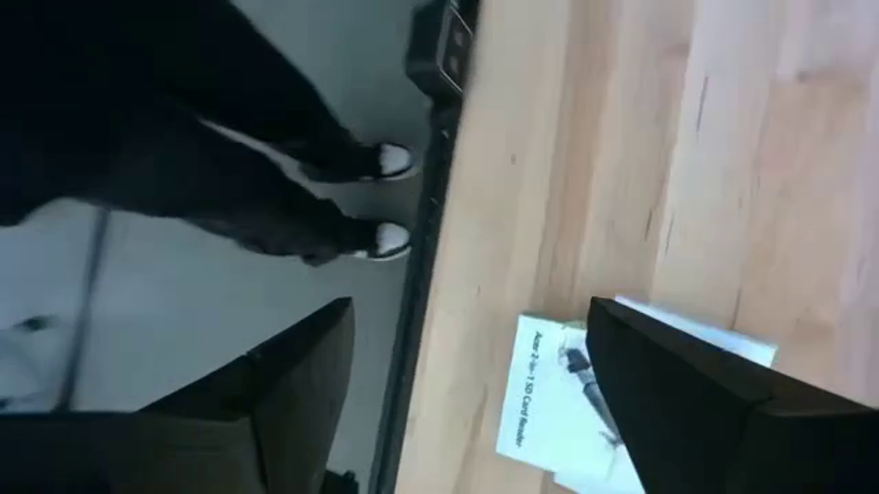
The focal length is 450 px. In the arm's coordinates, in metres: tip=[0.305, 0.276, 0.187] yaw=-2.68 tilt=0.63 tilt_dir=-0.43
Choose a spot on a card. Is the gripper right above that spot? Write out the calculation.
Card: pixel (577, 398)
Going straight down, the gripper lands at: (582, 306)
Error right in the image ~ -0.003 m
Error up in the image ~ -0.054 m
Image right, in the arm's axes = (cos(yaw), sin(yaw)) = (cos(-2.68), sin(-2.68)) = (-0.895, -0.445)
Image up, in the arm's axes = (-sin(yaw), cos(yaw)) = (0.445, -0.895)
Move = error right * image right + error up * image up = -0.003 * (-0.895, -0.445) + (-0.054) * (0.445, -0.895) = (-0.021, 0.050) m
Target = tip + move = (0.305, 0.276) + (-0.021, 0.050) = (0.284, 0.326) m
Length of the move = sqrt((-0.021)**2 + 0.050**2) = 0.054 m
Lined up (within 0.02 m)? 0.054 >= 0.02, so no
